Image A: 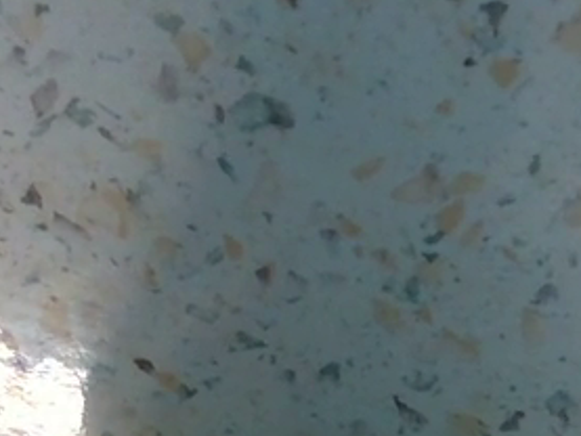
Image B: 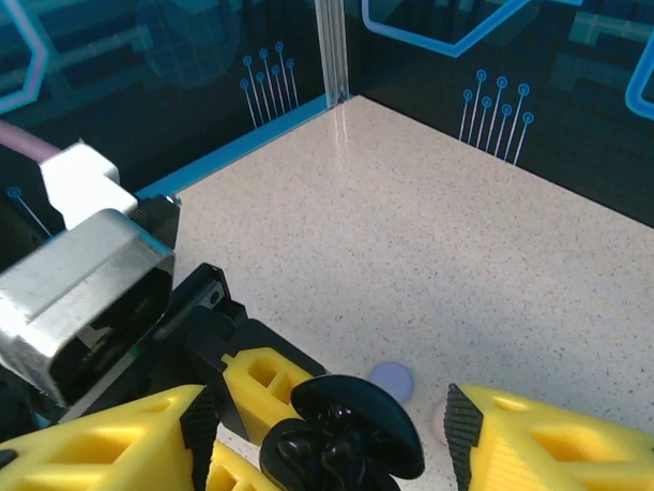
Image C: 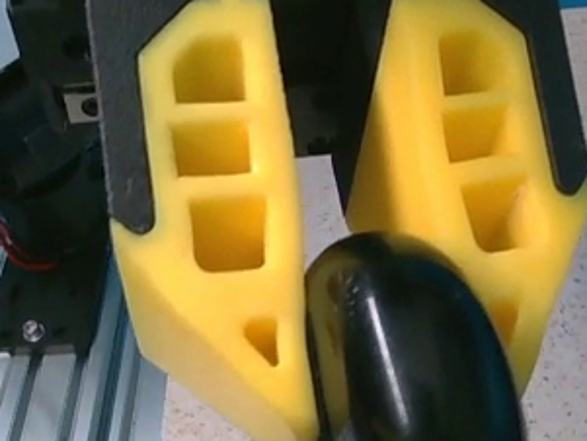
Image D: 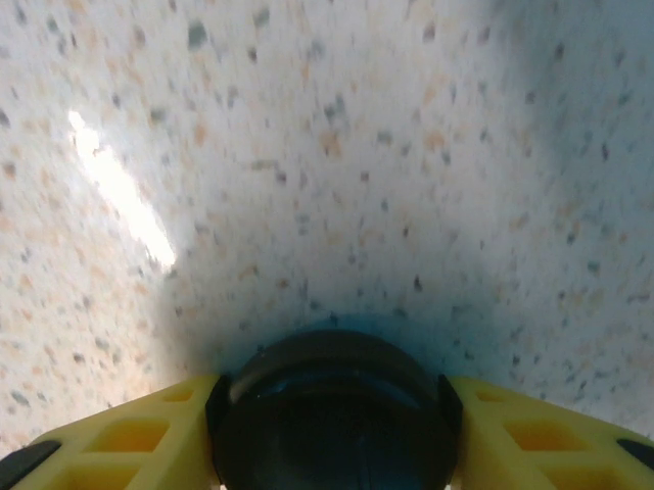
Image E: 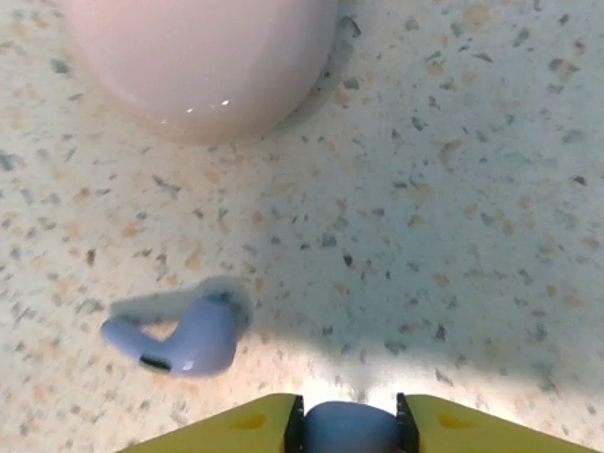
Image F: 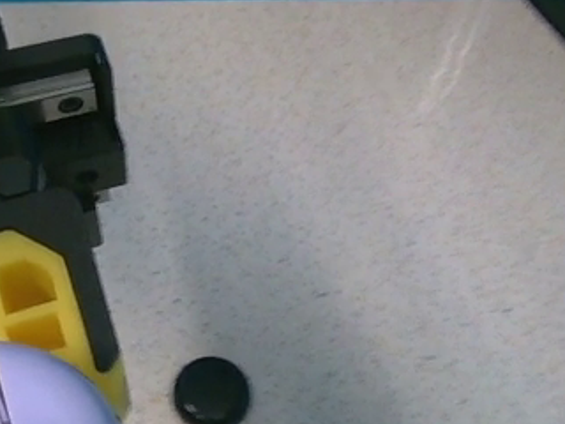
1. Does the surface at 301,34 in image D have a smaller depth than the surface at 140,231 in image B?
yes
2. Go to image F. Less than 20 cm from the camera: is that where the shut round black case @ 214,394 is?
no
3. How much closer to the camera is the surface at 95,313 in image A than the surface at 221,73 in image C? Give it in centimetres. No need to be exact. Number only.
3
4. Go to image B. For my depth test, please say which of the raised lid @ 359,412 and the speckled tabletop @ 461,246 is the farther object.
speckled tabletop
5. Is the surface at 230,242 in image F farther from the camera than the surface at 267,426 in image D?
yes
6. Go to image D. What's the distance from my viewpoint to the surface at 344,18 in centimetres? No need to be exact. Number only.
7
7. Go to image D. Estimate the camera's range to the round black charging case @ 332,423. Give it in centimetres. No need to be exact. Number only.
7
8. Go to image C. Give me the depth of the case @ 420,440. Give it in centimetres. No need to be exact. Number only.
8
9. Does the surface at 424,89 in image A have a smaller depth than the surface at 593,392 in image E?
yes
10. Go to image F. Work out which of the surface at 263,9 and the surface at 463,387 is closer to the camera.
surface at 463,387
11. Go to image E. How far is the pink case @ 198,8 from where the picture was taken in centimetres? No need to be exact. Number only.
9
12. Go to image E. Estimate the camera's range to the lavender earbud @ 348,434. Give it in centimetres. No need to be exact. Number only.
9
